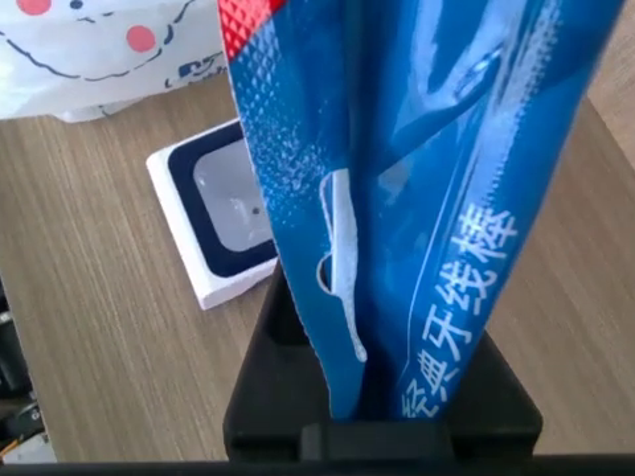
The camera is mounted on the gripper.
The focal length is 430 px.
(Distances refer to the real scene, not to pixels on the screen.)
<question>Distance, the spot at (565, 392) to the spot at (28, 52)? Roughly is fine.</question>
<answer>Approximately 40 cm.</answer>
<question>How far is the spot at (152, 213) from where the picture was taken? Roughly is fine.</question>
<answer>Approximately 29 cm.</answer>
<question>Taking 20 cm as the threshold, is the spot at (155, 296) beyond it from the camera? Write 1 for yes and 0 for no.</question>
<answer>1</answer>
<question>how about the spot at (136, 290), is it farther than 50 cm from the camera
Write 1 for yes and 0 for no.</question>
<answer>0</answer>
<question>Work out how far the spot at (565, 392) is from the camera's viewpoint. Roughly is fine.</question>
<answer>Approximately 30 cm.</answer>
<question>Which would the camera see as farther away: the spot at (128, 344) or the spot at (28, 52)?</question>
<answer>The spot at (128, 344).</answer>
